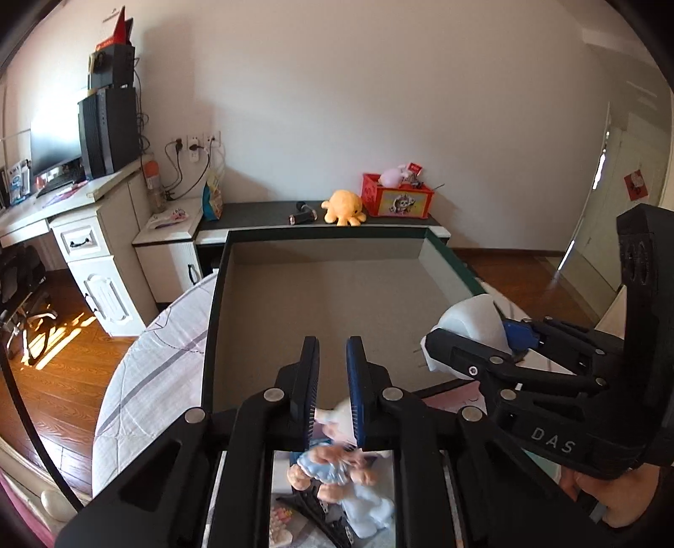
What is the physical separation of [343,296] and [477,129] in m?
1.564

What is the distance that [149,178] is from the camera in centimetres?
91.5

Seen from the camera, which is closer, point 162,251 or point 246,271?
point 246,271

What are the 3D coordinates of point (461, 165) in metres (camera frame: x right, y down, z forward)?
(0.802, -0.692, 1.348)

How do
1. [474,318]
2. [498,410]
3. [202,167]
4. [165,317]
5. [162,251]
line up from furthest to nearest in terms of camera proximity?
[202,167] > [162,251] > [165,317] > [474,318] > [498,410]

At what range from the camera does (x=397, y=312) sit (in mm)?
295

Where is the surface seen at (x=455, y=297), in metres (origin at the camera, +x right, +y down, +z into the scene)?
(0.158, 0.026, 0.302)

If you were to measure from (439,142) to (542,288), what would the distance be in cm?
150.9

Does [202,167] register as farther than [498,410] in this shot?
Yes

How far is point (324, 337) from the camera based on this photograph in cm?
25.8

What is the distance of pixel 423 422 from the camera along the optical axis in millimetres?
64

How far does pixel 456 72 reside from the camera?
0.974 metres

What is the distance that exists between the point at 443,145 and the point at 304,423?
1.577m

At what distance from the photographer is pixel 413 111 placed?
111.3 centimetres

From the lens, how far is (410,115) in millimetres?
1126

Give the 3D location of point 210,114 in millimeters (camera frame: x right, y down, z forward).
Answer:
(-557, -751, 934)

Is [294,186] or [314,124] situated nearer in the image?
[314,124]

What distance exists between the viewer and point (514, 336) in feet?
0.426

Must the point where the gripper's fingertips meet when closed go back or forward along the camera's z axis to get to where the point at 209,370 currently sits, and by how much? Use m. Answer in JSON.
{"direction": "forward", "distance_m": 0.035}

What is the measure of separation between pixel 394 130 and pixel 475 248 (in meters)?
1.160

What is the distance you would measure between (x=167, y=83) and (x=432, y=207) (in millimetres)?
1652

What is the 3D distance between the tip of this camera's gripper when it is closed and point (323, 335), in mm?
132

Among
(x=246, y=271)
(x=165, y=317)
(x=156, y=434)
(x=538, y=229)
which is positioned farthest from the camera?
(x=538, y=229)

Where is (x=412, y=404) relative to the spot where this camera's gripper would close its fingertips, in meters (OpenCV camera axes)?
(0.026, 0.006, -0.058)

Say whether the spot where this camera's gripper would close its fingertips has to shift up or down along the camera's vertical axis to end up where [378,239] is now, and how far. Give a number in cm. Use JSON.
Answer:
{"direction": "up", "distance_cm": 8.7}

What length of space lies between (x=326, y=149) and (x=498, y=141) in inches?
45.54

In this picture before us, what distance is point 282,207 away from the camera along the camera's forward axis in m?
1.218
